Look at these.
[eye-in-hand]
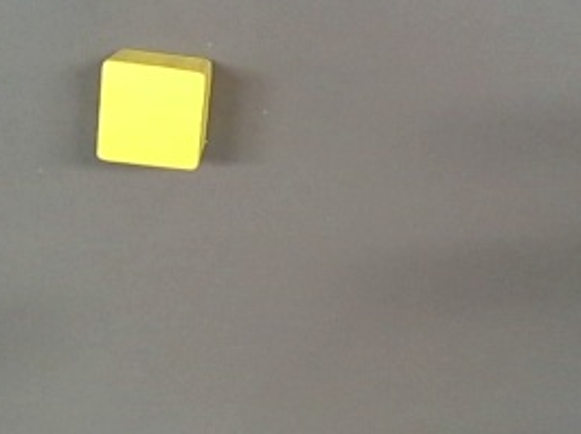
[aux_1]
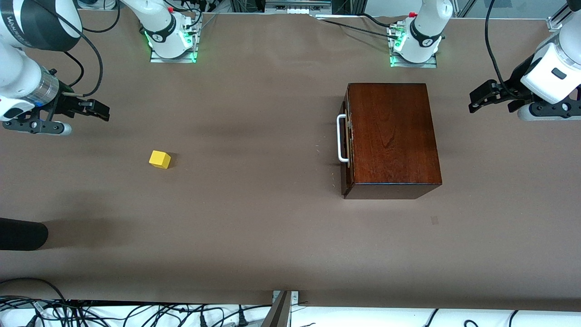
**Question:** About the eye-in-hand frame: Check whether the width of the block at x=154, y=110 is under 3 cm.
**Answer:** No.

